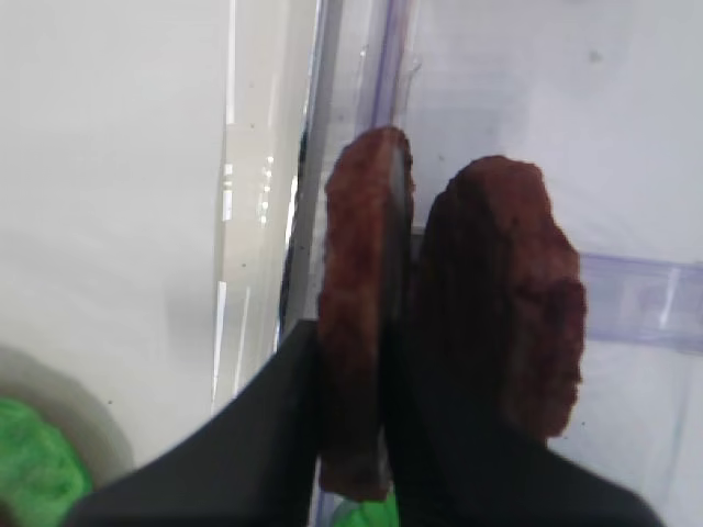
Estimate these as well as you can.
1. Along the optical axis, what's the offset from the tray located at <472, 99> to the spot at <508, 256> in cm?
-7.8
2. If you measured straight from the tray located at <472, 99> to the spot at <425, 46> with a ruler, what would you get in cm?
2.5
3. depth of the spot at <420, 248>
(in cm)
19.0
